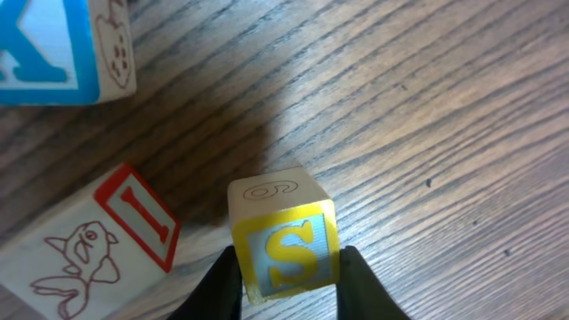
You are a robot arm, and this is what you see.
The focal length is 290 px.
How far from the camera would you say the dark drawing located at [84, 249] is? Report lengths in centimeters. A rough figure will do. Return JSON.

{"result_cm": 7}

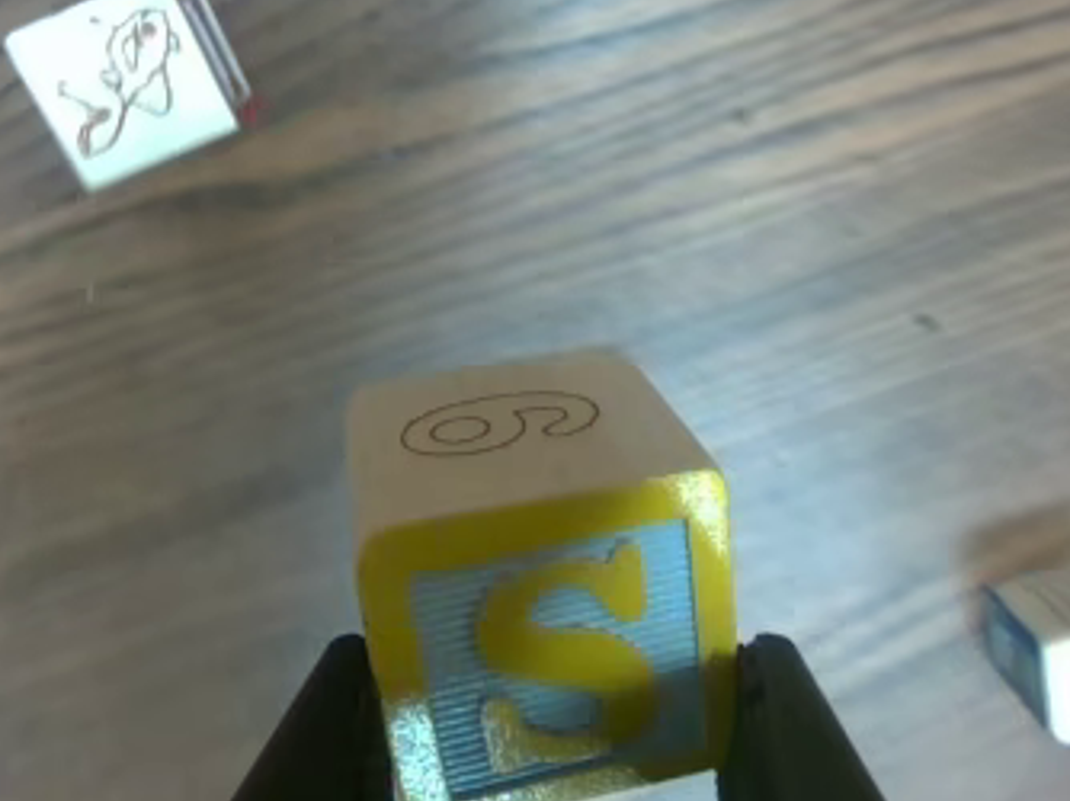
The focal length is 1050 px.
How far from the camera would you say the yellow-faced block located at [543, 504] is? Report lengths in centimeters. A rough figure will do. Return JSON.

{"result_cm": 8}

